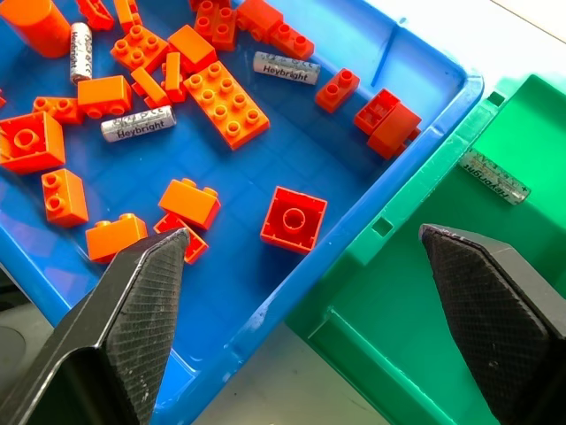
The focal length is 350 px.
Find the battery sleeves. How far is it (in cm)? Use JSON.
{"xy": [286, 68], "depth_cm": 23.6}
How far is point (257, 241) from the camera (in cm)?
20.7
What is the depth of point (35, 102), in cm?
22.4
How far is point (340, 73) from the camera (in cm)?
22.8
